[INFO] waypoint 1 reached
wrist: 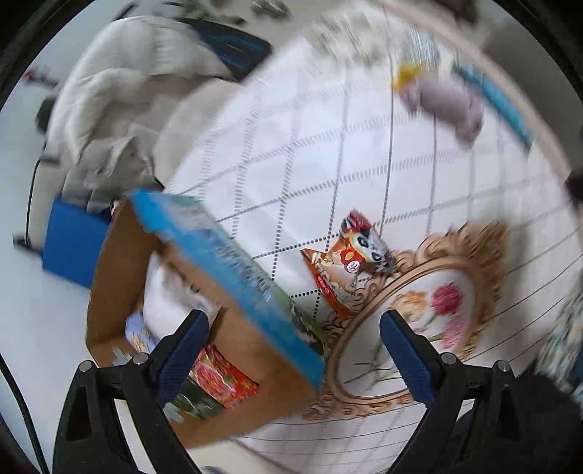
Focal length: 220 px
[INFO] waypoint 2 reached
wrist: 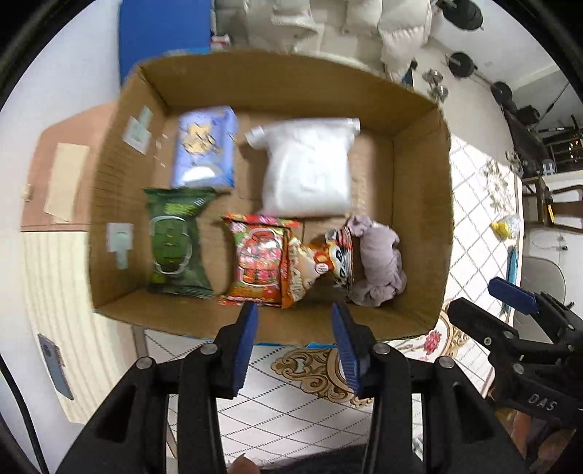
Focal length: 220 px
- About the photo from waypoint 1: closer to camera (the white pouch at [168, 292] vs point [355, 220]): Point [355, 220]
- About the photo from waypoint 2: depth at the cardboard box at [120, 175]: 168 mm
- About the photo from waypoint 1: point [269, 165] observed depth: 232 mm
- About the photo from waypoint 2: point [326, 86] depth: 188 mm
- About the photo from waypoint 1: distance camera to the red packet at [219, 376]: 275 mm
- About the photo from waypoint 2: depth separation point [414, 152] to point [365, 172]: 43 mm
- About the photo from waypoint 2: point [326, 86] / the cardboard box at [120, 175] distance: 231 mm
